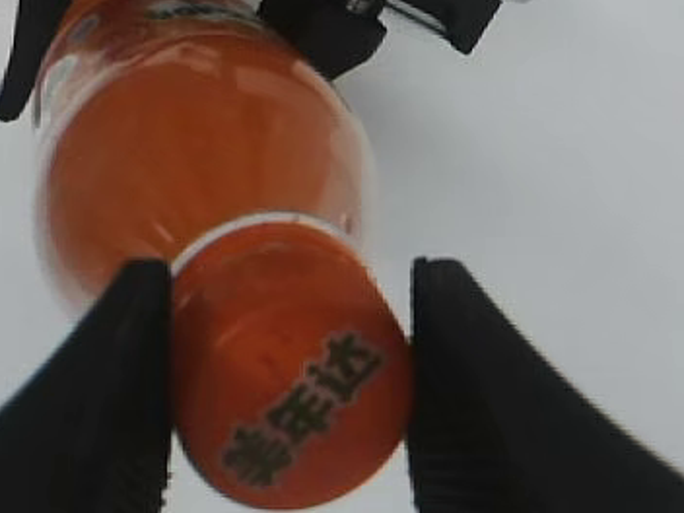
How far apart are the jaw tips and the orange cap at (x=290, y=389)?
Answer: About 0.5 inches.
